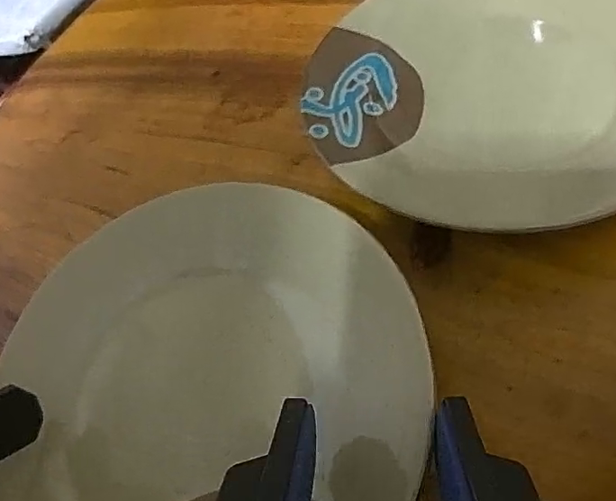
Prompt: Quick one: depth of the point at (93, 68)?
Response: 31.6 centimetres.

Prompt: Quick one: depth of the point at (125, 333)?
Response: 17.6 centimetres.

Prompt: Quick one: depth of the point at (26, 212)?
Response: 25.8 centimetres.

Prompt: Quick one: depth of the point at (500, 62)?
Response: 19.5 centimetres.

